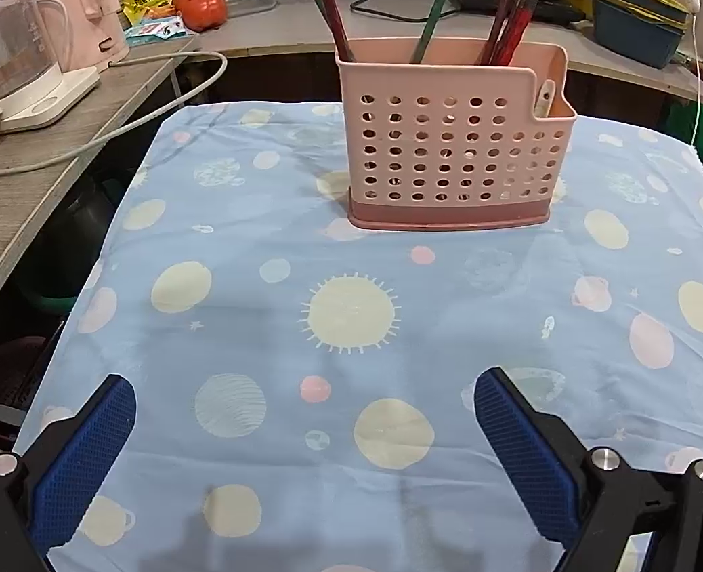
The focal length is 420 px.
> Tell me the distance between the camera and the perforated pink basket located at (454, 151). Round it.
approx. 29 centimetres
> Please report the distance between the lens and the spot at pixel (510, 461). Round it.
approx. 10 centimetres
> I need to know: is the spot at pixel (380, 550) nearer the camera than the spot at pixel (288, 164) is? (yes/no)
yes
> Which is nearer to us in this shot, the spot at pixel (542, 28) or the spot at pixel (73, 516)?
the spot at pixel (73, 516)
